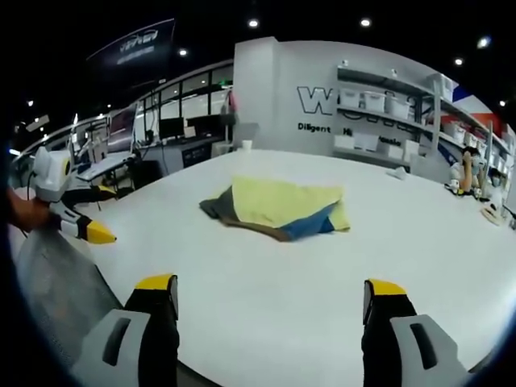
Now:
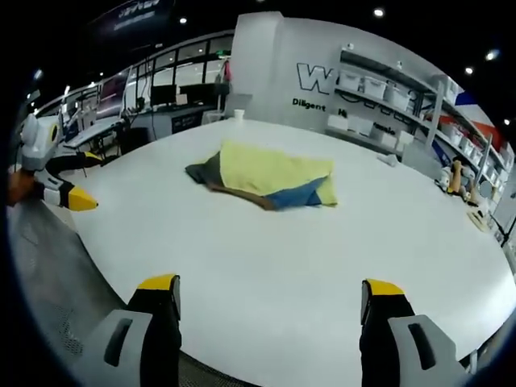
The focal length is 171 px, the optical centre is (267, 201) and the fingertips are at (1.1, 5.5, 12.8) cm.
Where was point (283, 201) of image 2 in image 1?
[296, 231]
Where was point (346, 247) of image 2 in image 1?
[361, 269]
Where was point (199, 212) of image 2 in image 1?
[216, 247]
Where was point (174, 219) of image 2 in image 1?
[192, 254]
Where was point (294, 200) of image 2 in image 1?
[308, 229]
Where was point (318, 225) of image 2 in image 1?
[332, 251]
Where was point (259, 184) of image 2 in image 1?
[272, 216]
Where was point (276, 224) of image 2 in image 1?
[291, 255]
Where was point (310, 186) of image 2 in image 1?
[322, 213]
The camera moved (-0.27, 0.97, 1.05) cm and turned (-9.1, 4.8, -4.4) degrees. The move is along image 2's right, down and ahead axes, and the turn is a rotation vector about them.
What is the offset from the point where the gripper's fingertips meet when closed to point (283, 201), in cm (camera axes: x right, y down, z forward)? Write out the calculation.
In image 1: (296, 231)
Lens distortion: small
Without the rotation = (296, 231) rotated by (9.1, -4.8, 4.4) degrees = (280, 205)
Parallax in y = 205 - 201 = 4 px, too small to triangulate
Depth by eye ≈ 31.8 cm
Right of the camera ≈ 2.8 cm
Down from the camera ≈ 0.1 cm
From the fingertips = (right, down, depth) - fingertips = (2.8, 0.1, 31.8) - (1.1, 5.5, 12.8) = (1.7, -5.4, 19.0) cm
Between the fingers? no
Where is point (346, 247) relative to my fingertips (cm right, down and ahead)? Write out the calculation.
In image 1: (361, 269)
Lens distortion: too large to triangulate
Depth by eye ≈ 25.1 cm
Right of the camera ≈ 12.8 cm
Down from the camera ≈ 7.5 cm
From the fingertips = (right, down, depth) - fingertips = (12.8, 7.5, 25.1) - (1.1, 5.5, 12.8) = (11.7, 2.0, 12.3) cm
Between the fingers? no
